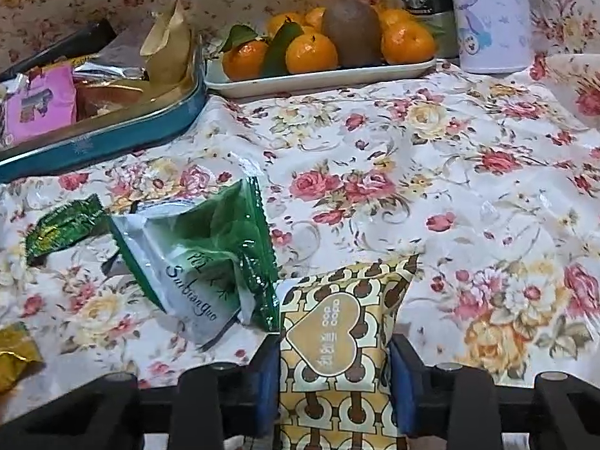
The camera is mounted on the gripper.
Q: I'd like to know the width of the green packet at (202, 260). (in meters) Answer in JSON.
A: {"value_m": 0.056}
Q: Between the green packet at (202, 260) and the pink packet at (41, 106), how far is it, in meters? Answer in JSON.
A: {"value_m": 0.260}
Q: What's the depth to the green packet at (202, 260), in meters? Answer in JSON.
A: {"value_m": 0.178}
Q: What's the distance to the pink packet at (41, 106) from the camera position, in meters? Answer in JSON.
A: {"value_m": 0.324}
